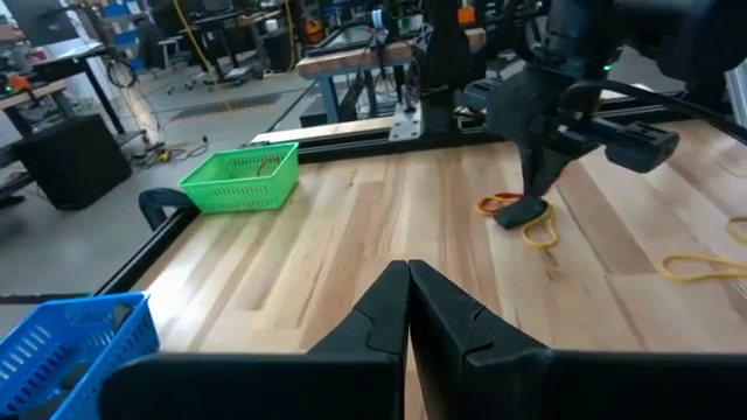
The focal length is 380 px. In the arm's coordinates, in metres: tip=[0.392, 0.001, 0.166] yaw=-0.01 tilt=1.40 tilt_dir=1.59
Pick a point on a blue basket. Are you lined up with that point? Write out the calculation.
Blue basket: at (65, 336)
Going straight down, the gripper lands: below the picture
Gap right in the picture: about -0.333 m
Gap up in the picture: about 0.159 m
Picture right, in the arm's axes = (cos(yaw), sin(yaw)) = (cos(-0.01), sin(-0.01)) = (1.000, -0.010)
Picture up, in the arm's axes = (-sin(yaw), cos(yaw)) = (0.010, 1.000)
Move = gap right * picture right + gap up * picture up = -0.333 * (1.000, -0.010) + 0.159 * (0.010, 1.000) = (-0.331, 0.162) m
New position = tip + move = (0.392, 0.001) + (-0.331, 0.162) = (0.061, 0.163) m
Distance to move = sqrt((-0.331)^2 + 0.162^2) = 0.369 m
Lined up (within 0.02 m)? 0.369 >= 0.02, so no
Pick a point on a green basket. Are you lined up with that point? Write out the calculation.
Green basket: at (245, 180)
Going straight down, the gripper lands: below the picture
Gap right in the picture: about -0.208 m
Gap up in the picture: about 0.372 m
Picture right, in the arm's axes = (cos(yaw), sin(yaw)) = (cos(-0.01), sin(-0.01)) = (1.000, -0.010)
Picture up, in the arm's axes = (-sin(yaw), cos(yaw)) = (0.010, 1.000)
Move = gap right * picture right + gap up * picture up = -0.208 * (1.000, -0.010) + 0.372 * (0.010, 1.000) = (-0.204, 0.374) m
New position = tip + move = (0.392, 0.001) + (-0.204, 0.374) = (0.188, 0.375) m
Distance to move = sqrt((-0.204)^2 + 0.374^2) = 0.426 m
Lined up (within 0.02 m)? 0.426 >= 0.02, so no
